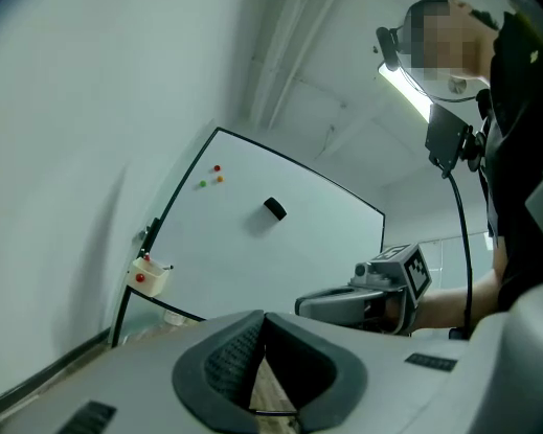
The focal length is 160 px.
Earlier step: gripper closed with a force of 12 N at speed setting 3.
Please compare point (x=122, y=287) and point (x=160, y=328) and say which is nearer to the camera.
point (x=122, y=287)

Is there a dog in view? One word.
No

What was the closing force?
12 N

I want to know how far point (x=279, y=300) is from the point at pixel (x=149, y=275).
0.519m

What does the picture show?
It shows a person with a handheld gripper-like device beside a whiteboard in a white room, seen from a camera above dark gripper fingers.

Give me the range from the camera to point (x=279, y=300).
0.619m

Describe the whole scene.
A tilted wrist-level view shows a white room with a framed whiteboard holding a black eraser-like object and a few small colored dots. On the right, a person in dark clothing wears head-mounted gear and holds a grey handheld device with a black-and-white marker pattern. Dark gripper fingers are at the bottom, in front of a pale surface.

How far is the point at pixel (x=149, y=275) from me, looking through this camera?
0.425m

